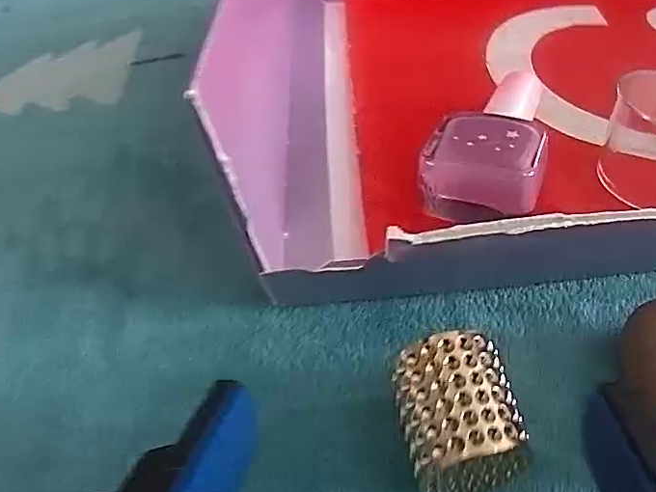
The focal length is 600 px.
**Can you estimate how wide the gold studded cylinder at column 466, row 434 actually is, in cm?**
2.4cm

